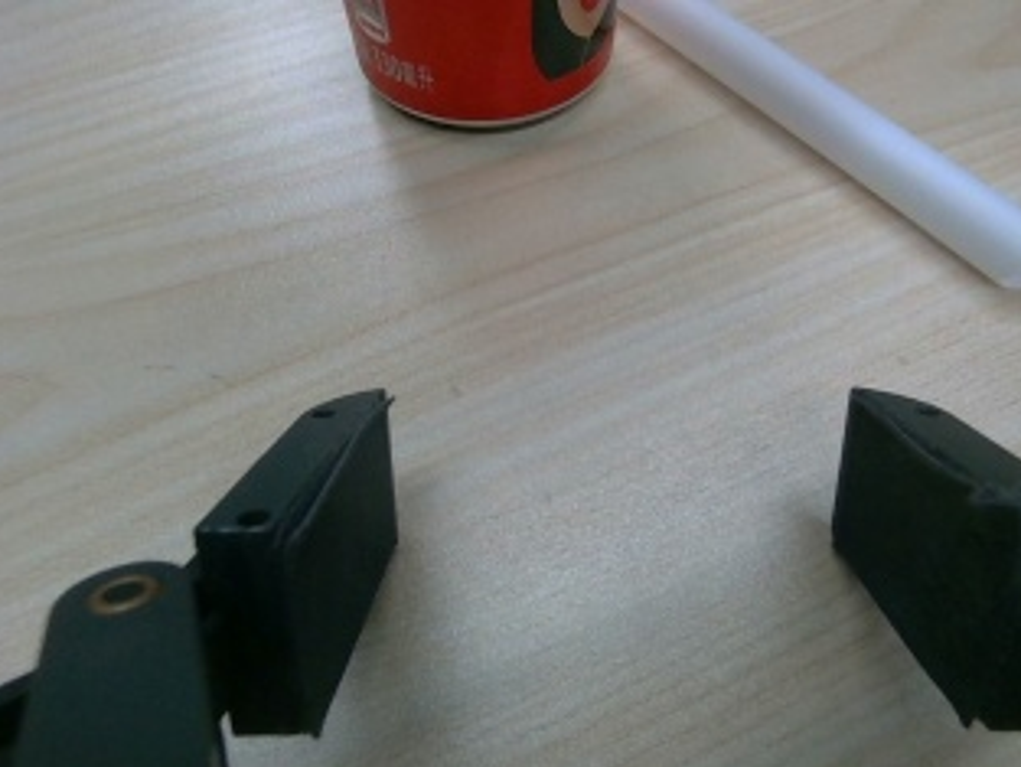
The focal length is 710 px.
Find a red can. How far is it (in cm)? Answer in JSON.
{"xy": [481, 63], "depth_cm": 13.4}
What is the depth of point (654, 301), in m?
0.13
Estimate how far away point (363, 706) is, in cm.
9.2
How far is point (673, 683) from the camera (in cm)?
9.4
